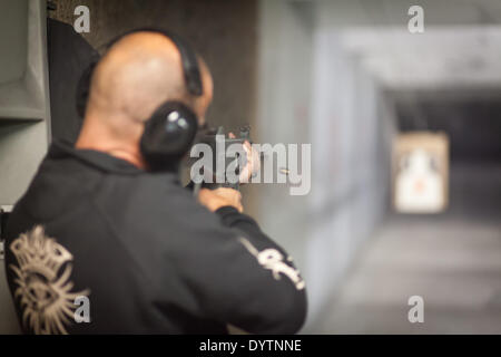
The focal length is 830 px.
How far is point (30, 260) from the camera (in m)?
1.527
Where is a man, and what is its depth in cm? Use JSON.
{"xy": [141, 225], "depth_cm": 143.5}
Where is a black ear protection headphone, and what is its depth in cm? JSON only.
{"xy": [167, 116], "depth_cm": 146.1}
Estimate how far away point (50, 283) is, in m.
1.508
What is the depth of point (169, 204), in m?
1.430
